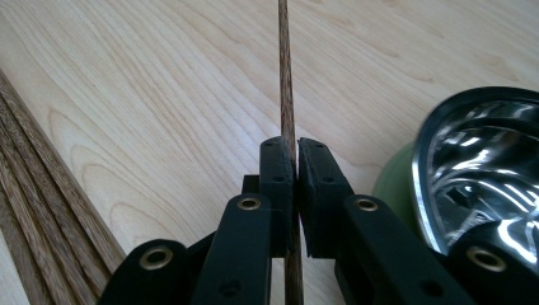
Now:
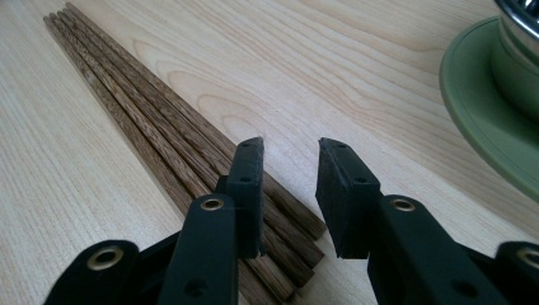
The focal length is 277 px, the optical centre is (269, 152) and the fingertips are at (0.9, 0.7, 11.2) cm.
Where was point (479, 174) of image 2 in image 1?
out of view
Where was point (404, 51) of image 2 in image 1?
[342, 164]
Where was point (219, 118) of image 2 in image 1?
[131, 239]
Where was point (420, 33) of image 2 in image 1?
[362, 141]
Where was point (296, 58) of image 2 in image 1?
[229, 162]
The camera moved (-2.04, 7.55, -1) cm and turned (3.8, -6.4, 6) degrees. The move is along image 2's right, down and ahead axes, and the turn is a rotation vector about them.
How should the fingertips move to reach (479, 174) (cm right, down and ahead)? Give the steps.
Same point in image 1: out of view, so can't triangulate
Depth ~ 12.3 cm
Right of the camera ~ 9.5 cm
Down from the camera ~ 1.0 cm
Offset = (right, down, depth) - fingertips = (9.5, 1.0, 12.3) - (0.9, 0.7, 11.2) = (8.6, 0.3, 1.1) cm
Would the fingertips close on that exact spot? no
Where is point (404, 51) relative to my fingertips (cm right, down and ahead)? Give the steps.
Same point in image 1: (342, 164)
Lens distortion: small
With the camera's turn undone = (342, 164) rotated by (-3.8, 6.4, -6) degrees = (378, 174)
Parallax in y = 174 - 51 = 123 px
Pixels from centre = 174 - 152 = 22 px
Depth = (focal length * move down - pixels from centre * move ahead) / parallax = (277 * 7.55 - 22 * (-1)) / 123 = (2091.35 - (-22)) / 123 = 2113.35 / 123 = 17.2 cm
Right of the camera = (x - centre x) * depth / focal length = (404 - 269) * 17.2 / 277 = 8.4 cm
Down from the camera = (y - centre y) * depth / focal length = (51 - 152) * 17.2 / 277 = -6.3 cm
Offset = (right, down, depth) - fingertips = (8.4, -6.3, 17.2) - (0.9, 0.7, 11.2) = (7.5, -7.0, 6.0) cm
Would the fingertips close on that exact spot? no
